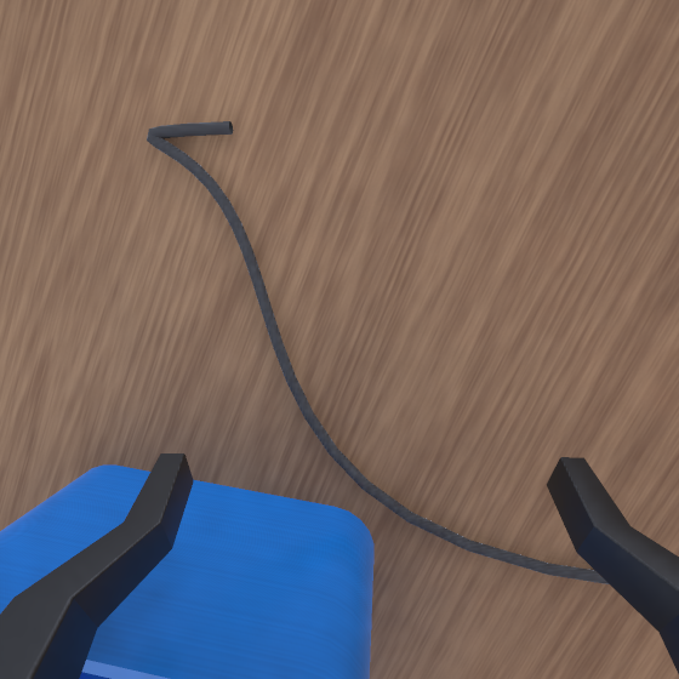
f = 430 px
Checking: how far is point (170, 246) from my camera right now? 15.6 cm
depth from camera for point (389, 424) 15.9 cm
Point (449, 193) — depth? 14.3 cm
Using depth, how far is point (418, 547) from point (121, 451)? 12.3 cm
What is the distance between the camera and point (103, 301)? 16.2 cm
